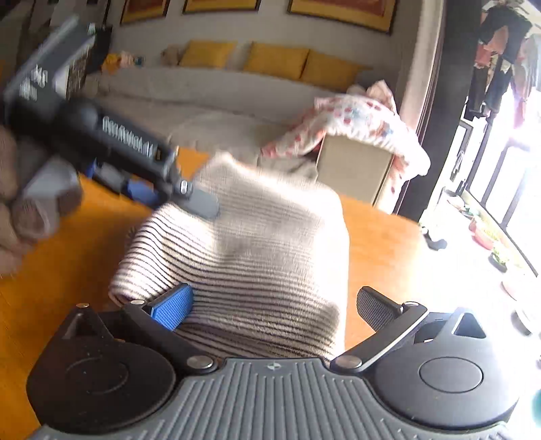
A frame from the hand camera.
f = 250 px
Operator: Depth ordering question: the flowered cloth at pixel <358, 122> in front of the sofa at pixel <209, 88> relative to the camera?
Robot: yes
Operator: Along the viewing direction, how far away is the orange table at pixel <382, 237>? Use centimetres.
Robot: 35 cm
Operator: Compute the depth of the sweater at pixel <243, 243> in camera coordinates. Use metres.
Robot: 0.16 m
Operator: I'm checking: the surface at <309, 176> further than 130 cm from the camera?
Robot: no
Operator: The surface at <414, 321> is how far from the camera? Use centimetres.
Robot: 7 cm
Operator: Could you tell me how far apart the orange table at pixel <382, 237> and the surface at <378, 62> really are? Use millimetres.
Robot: 1428 mm
